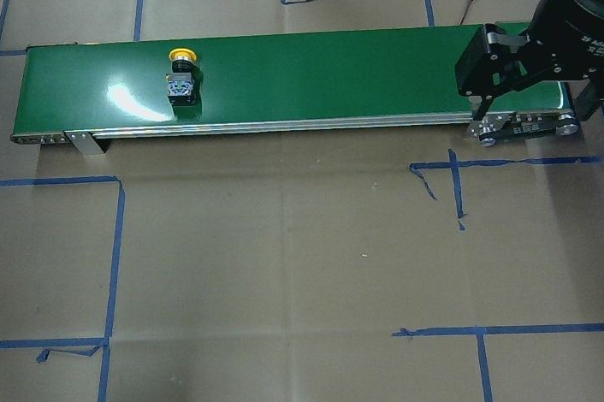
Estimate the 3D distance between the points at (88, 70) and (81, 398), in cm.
46.6
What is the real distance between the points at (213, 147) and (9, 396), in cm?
43.5
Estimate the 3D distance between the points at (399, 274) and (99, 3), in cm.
68.2
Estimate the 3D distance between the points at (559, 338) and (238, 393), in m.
0.418
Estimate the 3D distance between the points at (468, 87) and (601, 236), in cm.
47.8
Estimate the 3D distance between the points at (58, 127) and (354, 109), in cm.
42.5
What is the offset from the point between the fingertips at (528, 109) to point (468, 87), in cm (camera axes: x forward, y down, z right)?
-5.2, -1.2, -7.0
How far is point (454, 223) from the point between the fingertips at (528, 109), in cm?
32.7
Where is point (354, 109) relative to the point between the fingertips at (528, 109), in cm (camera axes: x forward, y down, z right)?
30.6, -3.6, -11.3
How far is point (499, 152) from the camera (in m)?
0.875
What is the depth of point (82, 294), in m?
0.828
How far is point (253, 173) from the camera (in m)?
0.889
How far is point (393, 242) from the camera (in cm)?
83.2
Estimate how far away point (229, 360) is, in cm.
77.6
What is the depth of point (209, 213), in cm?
86.6
